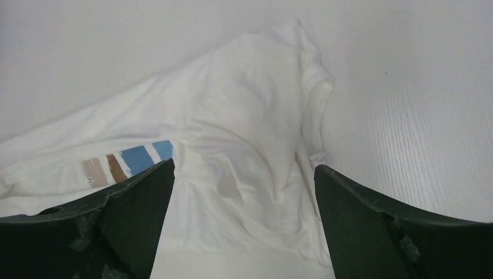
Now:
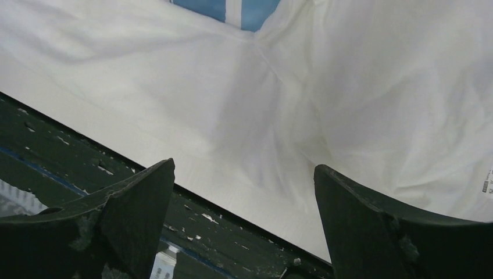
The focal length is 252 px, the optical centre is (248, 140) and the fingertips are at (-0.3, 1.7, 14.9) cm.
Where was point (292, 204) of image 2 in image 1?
[244, 249]
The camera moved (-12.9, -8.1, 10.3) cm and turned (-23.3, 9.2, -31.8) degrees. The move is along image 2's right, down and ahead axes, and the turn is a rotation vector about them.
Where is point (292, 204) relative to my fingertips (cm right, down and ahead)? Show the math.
Match in image 1: (244, 249)
Lens distortion: small
Corrected for the turn = (244, 249) rotated by (23.3, -9.2, 31.8) degrees = (179, 118)
Parallax in x = 179 - 292 = -113 px
Pixels from centre = 179 - 248 = -69 px
Depth = (focal length * move right - pixels from centre * move ahead) / parallax = (252 * (-12.9) - (-69) * 10.3) / (-113) = (-3250.8 - (-710.7)) / (-113) = -2540.1 / (-113) = 22.5 cm
Right of the camera = (x - centre x) * depth / focal length = (292 - 248) * 22.5 / 252 = 3.9 cm
Down from the camera = (y - centre y) * depth / focal length = (204 - 140) * 22.5 / 252 = 5.7 cm
Offset = (right, down, depth) - fingertips = (3.9, 5.7, 22.5) - (-0.3, 1.7, 14.9) = (4.2, 4.0, 7.6) cm
Between the fingers? no
